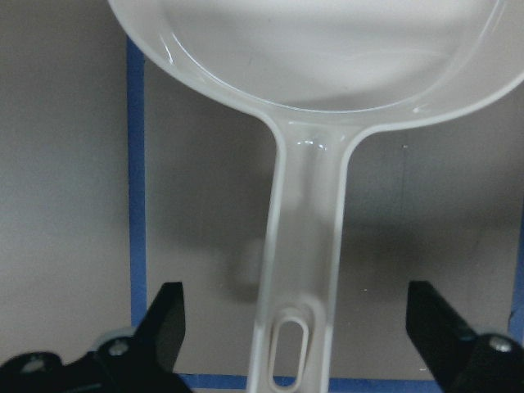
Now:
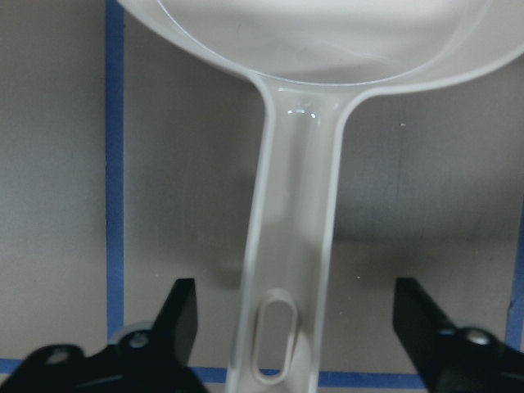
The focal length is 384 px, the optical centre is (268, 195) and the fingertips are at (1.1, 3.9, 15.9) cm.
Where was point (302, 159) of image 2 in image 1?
[310, 185]
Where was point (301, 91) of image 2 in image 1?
[310, 123]
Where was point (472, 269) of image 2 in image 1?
[474, 281]
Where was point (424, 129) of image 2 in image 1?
[426, 150]
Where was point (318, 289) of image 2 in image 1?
[328, 299]
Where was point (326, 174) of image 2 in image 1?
[333, 199]
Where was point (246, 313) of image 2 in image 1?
[263, 327]
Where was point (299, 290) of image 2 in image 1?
[309, 303]
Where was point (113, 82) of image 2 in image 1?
[134, 108]
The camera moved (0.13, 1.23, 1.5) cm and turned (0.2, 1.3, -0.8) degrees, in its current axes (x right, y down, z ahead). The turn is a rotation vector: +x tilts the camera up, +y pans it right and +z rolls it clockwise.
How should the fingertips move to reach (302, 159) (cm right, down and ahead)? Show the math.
Same point in image 1: (310, 185)
Lens distortion: small
Without the rotation = (310, 185) rotated by (-0.2, -1.3, 0.8) degrees = (301, 187)
Parallax in y = 187 − 159 = 28 px
Pixels from centre = 187 − 195 = -8 px
Depth = (focal length × move down − pixels from centre × move ahead) / parallax = (384 × 1.23 − (-8) × 1.5) / 28 = (472.32 − (-12)) / 28 = 484.32 / 28 = 17.3 cm
Right of the camera = (x − centre x) × depth / focal length = (302 − 268) × 17.3 / 384 = 1.5 cm
Down from the camera = (y − centre y) × depth / focal length = (159 − 195) × 17.3 / 384 = -1.6 cm
Offset = (right, down, depth) − fingertips = (1.5, -1.6, 17.3) − (1.1, 3.9, 15.9) = (0.4, -5.5, 1.4) cm
Is that point where the fingertips would close? no
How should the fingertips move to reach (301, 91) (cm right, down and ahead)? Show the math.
Same point in image 1: (310, 123)
Lens distortion: small
Without the rotation = (310, 123) rotated by (-0.2, -1.3, 0.8) degrees = (302, 125)
Parallax in y = 125 − 91 = 34 px
Pixels from centre = 125 − 195 = -70 px
Depth = (focal length × move down − pixels from centre × move ahead) / parallax = (384 × 1.23 − (-70) × 1.5) / 34 = (472.32 − (-105)) / 34 = 577.32 / 34 = 17.0 cm
Right of the camera = (x − centre x) × depth / focal length = (301 − 268) × 17.0 / 384 = 1.5 cm
Down from the camera = (y − centre y) × depth / focal length = (91 − 195) × 17.0 / 384 = -4.6 cm
Offset = (right, down, depth) − fingertips = (1.5, -4.6, 17.0) − (1.1, 3.9, 15.9) = (0.4, -8.5, 1.1) cm
Is that point where the fingertips would close? no
